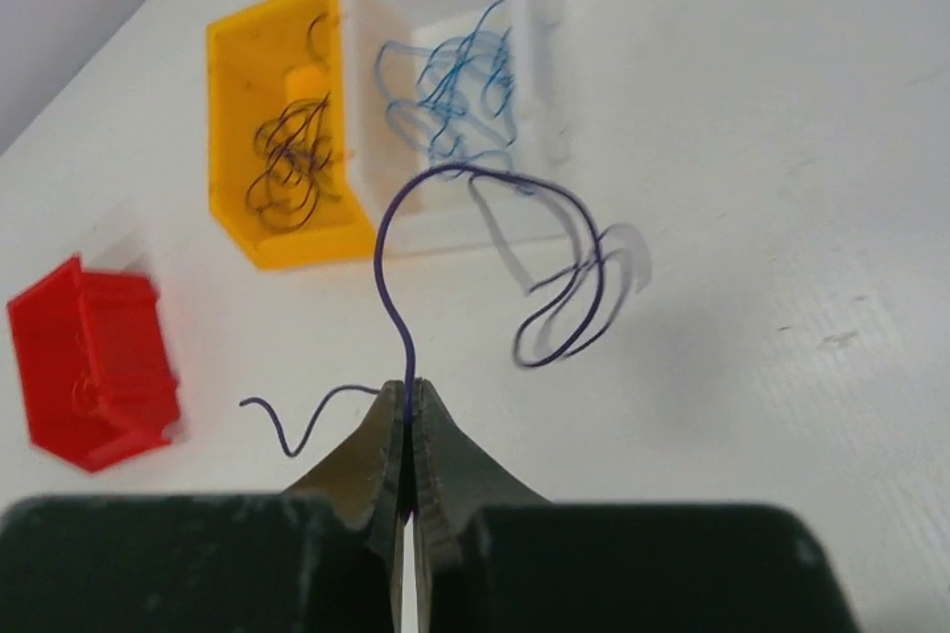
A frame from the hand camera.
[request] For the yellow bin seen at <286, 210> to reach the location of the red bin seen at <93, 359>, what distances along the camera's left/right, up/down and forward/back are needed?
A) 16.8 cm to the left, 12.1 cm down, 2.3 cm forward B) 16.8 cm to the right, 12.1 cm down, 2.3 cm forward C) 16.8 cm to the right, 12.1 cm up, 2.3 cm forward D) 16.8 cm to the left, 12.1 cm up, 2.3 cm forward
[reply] A
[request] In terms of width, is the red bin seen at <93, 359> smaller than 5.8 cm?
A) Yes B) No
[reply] B
